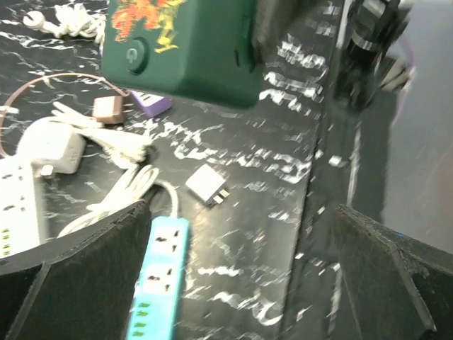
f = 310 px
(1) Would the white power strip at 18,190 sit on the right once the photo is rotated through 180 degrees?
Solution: yes
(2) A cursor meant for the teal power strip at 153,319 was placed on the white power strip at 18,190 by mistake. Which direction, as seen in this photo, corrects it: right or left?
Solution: right
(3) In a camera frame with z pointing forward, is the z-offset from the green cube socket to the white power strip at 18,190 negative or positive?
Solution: positive
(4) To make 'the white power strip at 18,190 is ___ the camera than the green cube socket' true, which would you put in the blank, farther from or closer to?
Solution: farther from
